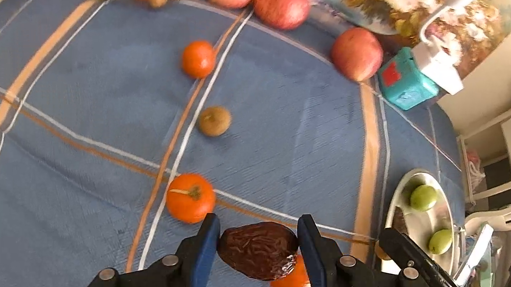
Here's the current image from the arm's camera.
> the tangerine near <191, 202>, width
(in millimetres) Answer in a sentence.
The tangerine near <191, 202> is roughly 36 millimeters across.
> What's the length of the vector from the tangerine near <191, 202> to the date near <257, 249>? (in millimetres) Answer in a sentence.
The tangerine near <191, 202> and the date near <257, 249> are 61 millimeters apart.
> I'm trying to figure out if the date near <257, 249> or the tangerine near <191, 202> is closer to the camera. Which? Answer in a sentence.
Comparing the date near <257, 249> with the tangerine near <191, 202>, the nearer to the camera is the date.
